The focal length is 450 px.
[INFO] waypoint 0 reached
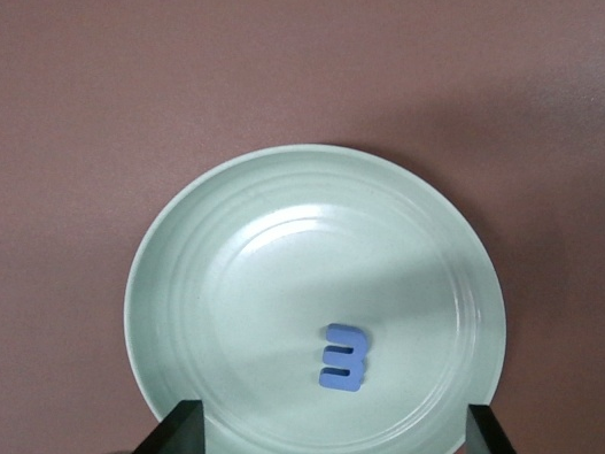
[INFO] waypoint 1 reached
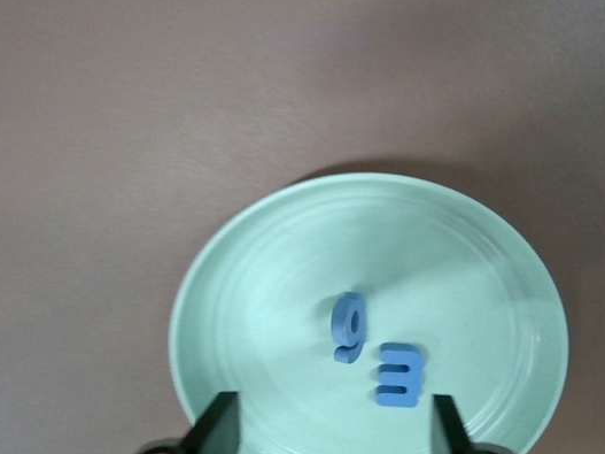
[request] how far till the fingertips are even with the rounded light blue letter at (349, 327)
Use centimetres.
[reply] Roughly 6.1 centimetres.
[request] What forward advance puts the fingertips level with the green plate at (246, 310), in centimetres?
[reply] Roughly 7.8 centimetres.
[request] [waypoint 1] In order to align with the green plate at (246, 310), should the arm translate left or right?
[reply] Left.
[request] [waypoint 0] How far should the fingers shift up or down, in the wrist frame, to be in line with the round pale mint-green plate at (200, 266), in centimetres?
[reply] Up 5.0 centimetres.
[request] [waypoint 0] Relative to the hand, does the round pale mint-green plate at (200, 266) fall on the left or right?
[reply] Left.
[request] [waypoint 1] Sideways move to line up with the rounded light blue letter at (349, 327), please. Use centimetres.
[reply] Right 0.3 centimetres.
